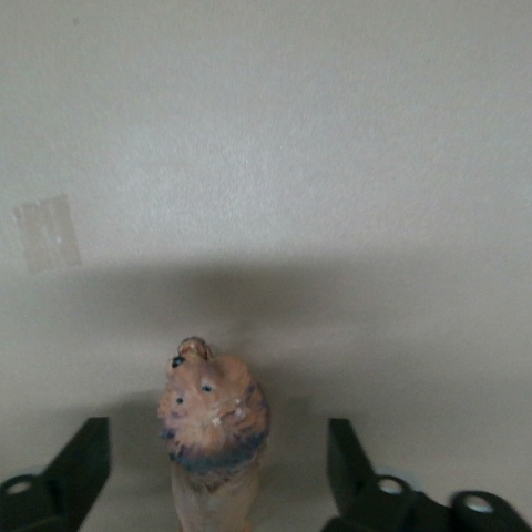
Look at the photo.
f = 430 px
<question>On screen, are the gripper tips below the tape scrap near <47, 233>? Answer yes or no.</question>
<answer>Yes.</answer>
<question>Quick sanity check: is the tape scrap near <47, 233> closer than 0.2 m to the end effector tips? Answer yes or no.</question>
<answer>Yes.</answer>
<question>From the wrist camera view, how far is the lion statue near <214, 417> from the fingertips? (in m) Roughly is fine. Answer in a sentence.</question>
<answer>The lion statue near <214, 417> sits 0.06 m from the gripper's fingertips.</answer>
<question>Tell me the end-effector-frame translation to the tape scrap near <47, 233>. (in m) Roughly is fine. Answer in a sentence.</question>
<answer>The TCP reaches the tape scrap near <47, 233> after a tool-frame translation of 0.07 m left, 0.08 m up and 0.02 m forward.</answer>
